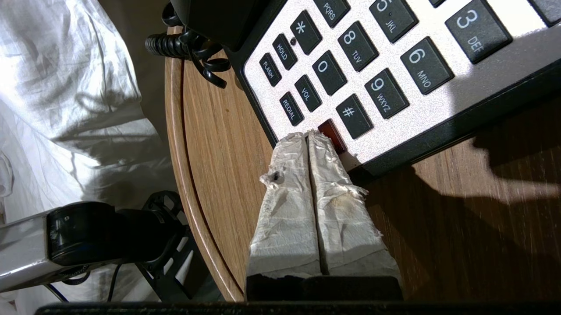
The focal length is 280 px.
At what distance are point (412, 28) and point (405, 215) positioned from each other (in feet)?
0.295

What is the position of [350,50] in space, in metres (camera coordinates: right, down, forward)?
(0.026, -0.040, 0.101)

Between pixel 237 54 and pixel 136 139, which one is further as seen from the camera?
pixel 136 139

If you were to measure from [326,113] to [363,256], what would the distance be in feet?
0.205

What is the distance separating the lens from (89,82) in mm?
381

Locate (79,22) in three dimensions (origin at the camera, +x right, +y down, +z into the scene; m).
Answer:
(-0.240, -0.167, 0.336)

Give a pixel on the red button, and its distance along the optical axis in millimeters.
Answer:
(331, 133), 116 millimeters

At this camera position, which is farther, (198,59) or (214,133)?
(214,133)

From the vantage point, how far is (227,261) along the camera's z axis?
0.788 ft

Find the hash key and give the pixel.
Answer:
[353, 116]

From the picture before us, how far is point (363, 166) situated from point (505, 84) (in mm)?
51

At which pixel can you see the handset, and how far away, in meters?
(210,17), 0.127 meters

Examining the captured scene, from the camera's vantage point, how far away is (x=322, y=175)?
0.095 meters

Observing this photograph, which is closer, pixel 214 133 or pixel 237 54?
pixel 237 54

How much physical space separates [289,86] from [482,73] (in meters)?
0.074

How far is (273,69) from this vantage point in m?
0.132

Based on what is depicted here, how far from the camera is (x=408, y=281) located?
14.5 cm

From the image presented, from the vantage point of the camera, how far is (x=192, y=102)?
24.0 cm

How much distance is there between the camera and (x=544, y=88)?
0.068 m

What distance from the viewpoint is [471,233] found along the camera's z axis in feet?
0.399
